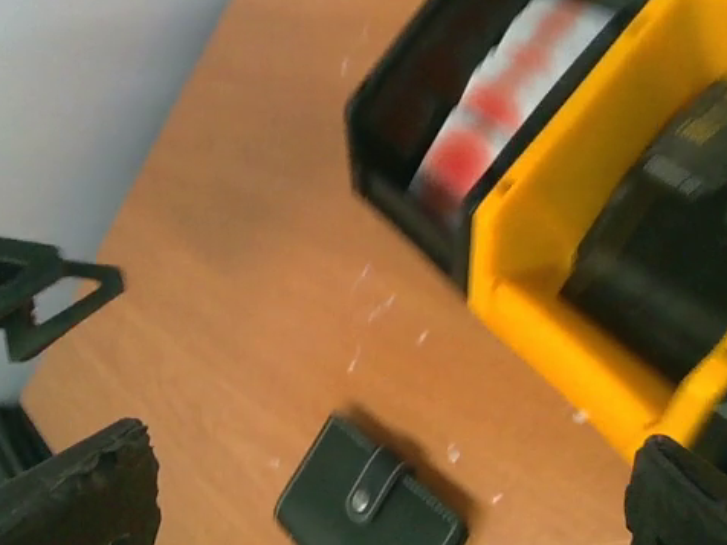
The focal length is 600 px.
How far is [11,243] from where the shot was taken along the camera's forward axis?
260 millimetres

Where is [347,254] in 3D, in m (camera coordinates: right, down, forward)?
(-0.011, -0.013, 0.413)

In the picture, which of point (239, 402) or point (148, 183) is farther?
point (148, 183)

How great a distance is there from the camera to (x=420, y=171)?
36.9 cm

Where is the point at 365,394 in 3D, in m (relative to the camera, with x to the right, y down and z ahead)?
(0.002, 0.074, 0.369)

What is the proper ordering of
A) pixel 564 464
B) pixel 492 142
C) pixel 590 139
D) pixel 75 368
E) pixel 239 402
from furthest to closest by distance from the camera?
pixel 75 368 → pixel 239 402 → pixel 492 142 → pixel 564 464 → pixel 590 139

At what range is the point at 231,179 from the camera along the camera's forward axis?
1.708 feet

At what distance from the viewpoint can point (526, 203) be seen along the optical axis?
10.35 inches

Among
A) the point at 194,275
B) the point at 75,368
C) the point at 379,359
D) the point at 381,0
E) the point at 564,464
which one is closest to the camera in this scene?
the point at 564,464

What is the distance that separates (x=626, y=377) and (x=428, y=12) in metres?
0.219

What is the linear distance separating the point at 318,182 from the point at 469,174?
144 millimetres

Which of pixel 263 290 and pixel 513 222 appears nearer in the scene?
pixel 513 222

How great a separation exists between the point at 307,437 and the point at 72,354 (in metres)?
0.320

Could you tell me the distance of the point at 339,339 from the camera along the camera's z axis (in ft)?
1.292

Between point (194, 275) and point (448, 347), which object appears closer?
point (448, 347)

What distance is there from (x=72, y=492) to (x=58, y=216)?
66.7 centimetres

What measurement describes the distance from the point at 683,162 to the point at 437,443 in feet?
0.628

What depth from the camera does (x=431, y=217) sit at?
1.025 ft

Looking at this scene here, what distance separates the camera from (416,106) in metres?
0.358

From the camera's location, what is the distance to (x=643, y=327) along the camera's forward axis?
27.2cm

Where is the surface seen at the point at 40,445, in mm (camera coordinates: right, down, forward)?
(-306, 163, 581)

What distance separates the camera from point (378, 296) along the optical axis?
1.266 ft

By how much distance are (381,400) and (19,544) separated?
0.304 meters
